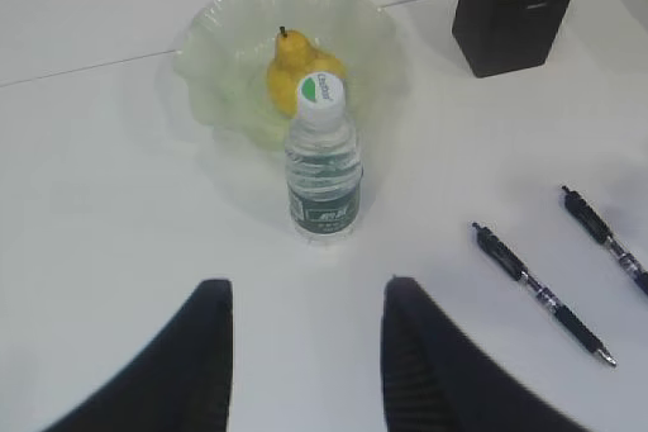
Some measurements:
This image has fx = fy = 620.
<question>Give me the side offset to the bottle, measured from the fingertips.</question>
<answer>right 0.016 m</answer>
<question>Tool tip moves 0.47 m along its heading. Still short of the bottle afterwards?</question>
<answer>no</answer>
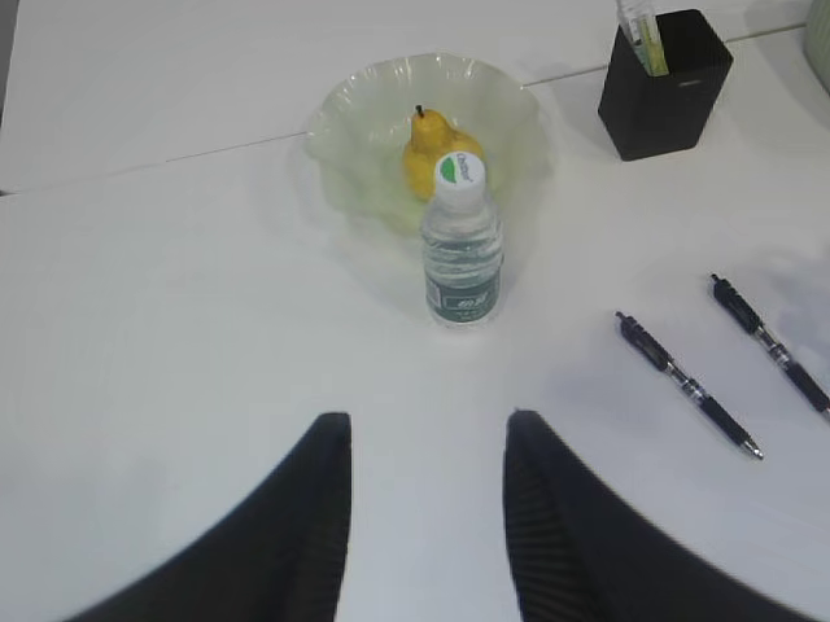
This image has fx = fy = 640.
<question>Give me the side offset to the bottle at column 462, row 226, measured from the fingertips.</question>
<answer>right 0.026 m</answer>
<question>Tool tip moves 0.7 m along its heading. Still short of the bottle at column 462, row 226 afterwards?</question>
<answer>no</answer>
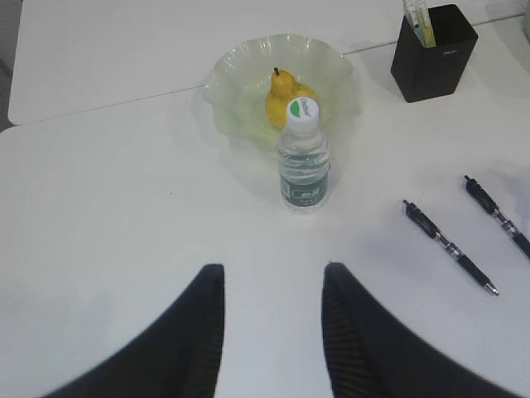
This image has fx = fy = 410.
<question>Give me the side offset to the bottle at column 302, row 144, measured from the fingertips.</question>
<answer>right 0.033 m</answer>
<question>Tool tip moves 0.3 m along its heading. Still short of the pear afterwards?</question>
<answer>yes</answer>
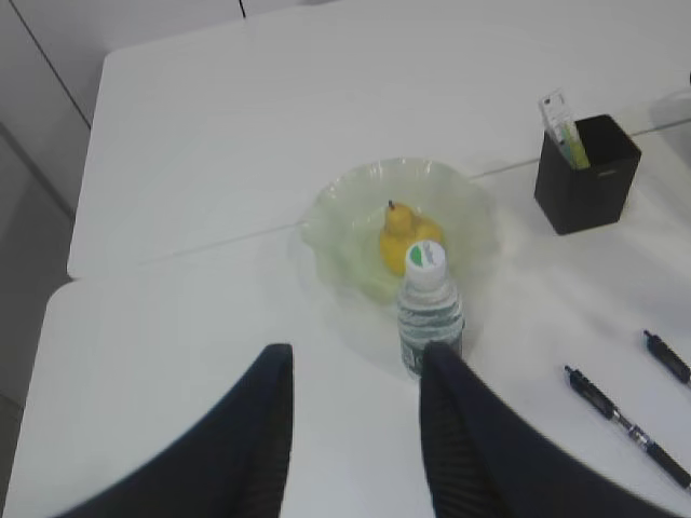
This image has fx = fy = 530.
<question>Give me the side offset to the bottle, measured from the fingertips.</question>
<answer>right 0.064 m</answer>
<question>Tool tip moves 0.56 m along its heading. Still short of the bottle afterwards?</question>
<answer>no</answer>
